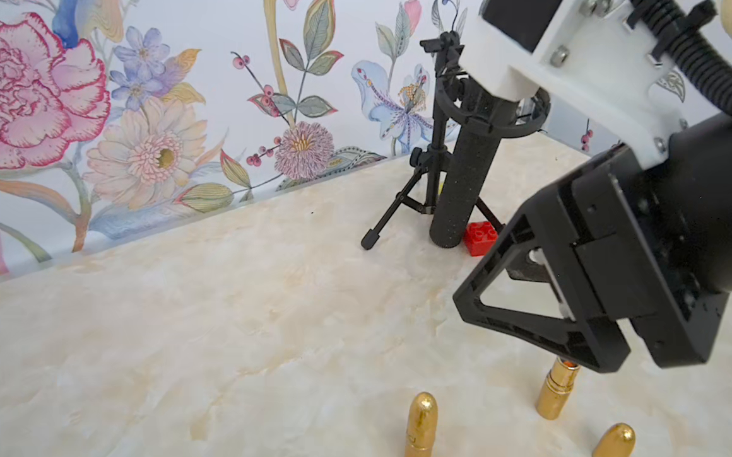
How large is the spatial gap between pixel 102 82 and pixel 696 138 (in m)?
0.502

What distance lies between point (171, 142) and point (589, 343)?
1.628 ft

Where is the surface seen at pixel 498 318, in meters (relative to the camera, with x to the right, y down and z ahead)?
(0.055, 0.035, 0.174)

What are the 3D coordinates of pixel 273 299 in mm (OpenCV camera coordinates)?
(-92, 67, 426)

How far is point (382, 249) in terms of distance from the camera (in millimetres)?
489

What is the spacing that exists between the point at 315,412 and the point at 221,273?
0.191m

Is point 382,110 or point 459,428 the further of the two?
point 382,110

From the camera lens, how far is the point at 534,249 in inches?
5.80

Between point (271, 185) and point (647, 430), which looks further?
point (271, 185)

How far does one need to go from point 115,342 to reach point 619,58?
41.9 centimetres

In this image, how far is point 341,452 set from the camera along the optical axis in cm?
30.6

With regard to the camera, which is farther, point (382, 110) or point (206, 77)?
point (382, 110)

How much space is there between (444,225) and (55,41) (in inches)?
16.31

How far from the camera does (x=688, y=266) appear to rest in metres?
0.129

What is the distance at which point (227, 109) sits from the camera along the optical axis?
0.530 m

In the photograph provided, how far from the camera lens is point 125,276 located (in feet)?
1.480

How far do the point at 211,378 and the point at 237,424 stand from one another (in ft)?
0.165

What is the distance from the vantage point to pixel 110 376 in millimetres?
356

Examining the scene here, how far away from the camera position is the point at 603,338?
142mm

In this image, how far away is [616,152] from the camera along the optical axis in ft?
0.436

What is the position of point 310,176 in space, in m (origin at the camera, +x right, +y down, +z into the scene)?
(-0.081, -0.071, 0.641)

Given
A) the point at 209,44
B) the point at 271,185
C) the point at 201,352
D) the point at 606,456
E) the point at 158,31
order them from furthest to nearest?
the point at 271,185, the point at 209,44, the point at 158,31, the point at 201,352, the point at 606,456

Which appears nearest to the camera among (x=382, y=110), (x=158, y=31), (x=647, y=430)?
(x=647, y=430)
